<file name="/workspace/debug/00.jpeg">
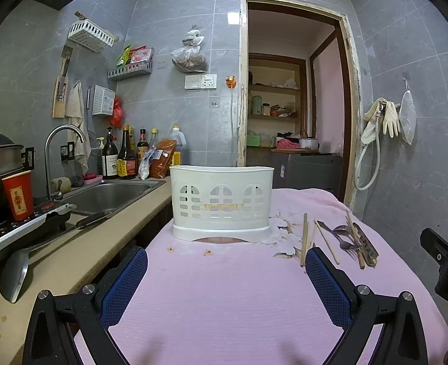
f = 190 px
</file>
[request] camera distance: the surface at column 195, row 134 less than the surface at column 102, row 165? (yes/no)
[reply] No
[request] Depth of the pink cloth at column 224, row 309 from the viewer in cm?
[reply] 17.1cm
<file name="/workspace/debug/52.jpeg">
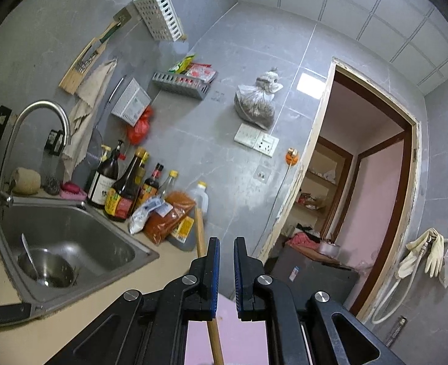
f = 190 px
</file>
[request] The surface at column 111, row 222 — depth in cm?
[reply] 53.1cm
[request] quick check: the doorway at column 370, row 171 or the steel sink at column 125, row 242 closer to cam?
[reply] The steel sink
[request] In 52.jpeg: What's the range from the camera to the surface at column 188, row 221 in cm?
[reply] 63.3cm
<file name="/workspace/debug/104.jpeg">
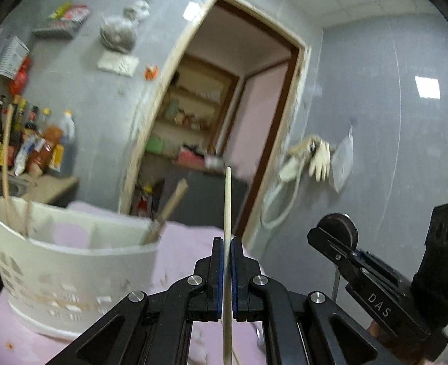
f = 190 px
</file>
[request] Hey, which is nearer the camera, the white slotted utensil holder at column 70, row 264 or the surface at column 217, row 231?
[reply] The white slotted utensil holder at column 70, row 264
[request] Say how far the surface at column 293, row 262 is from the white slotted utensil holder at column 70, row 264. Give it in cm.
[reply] 98.6cm
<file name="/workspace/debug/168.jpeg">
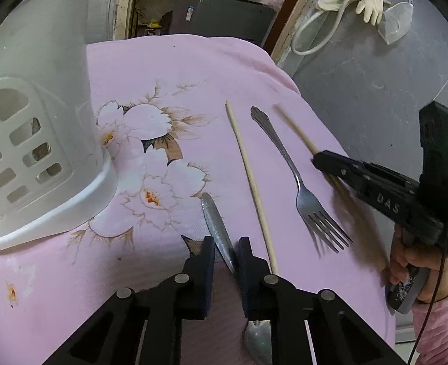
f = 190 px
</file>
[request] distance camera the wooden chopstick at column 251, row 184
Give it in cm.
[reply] 15.4cm
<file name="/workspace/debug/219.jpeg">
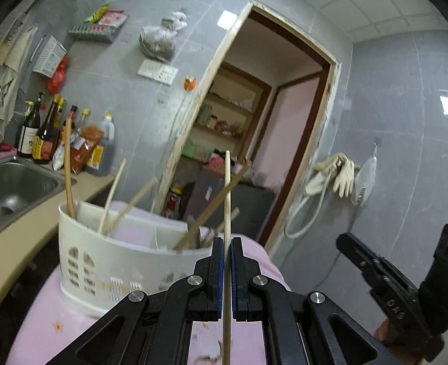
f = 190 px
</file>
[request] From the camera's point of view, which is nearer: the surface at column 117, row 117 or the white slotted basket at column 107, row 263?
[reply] The white slotted basket at column 107, row 263
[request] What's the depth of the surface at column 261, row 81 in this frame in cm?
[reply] 206.7cm
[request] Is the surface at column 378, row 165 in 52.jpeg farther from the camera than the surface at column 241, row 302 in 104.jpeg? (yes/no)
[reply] Yes
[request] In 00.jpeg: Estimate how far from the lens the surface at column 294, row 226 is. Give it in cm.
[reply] 39.1cm
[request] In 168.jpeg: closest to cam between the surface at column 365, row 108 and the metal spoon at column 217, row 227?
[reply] The metal spoon at column 217, row 227
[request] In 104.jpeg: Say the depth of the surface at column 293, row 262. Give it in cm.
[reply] 87.6cm
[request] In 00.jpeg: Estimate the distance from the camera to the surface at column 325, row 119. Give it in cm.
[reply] 164.8cm
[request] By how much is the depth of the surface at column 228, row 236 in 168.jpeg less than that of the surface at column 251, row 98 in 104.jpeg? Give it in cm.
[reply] 167.8cm
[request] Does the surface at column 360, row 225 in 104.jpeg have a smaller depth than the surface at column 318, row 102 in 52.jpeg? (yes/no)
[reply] Yes
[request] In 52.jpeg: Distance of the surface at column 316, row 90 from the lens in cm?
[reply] 76.7cm
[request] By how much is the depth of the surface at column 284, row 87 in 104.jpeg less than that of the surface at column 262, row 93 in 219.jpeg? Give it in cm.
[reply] 104.1cm
